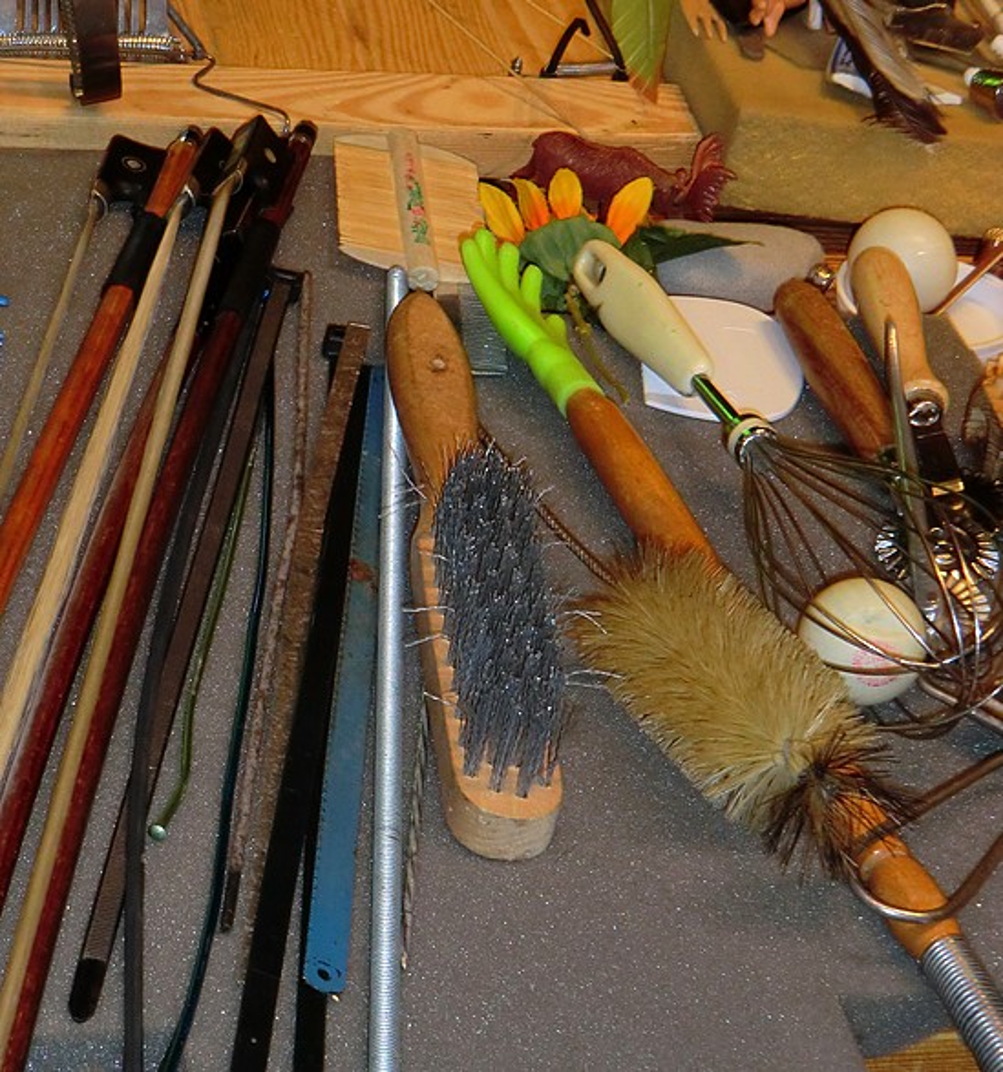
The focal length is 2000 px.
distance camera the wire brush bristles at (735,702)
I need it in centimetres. 59.6 centimetres
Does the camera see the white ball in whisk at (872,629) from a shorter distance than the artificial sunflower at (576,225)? yep
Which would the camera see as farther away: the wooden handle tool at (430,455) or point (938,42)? point (938,42)
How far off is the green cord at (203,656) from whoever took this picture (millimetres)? 638 millimetres
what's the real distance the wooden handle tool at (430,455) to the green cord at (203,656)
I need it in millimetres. 102 millimetres
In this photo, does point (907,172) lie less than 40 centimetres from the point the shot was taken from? nope
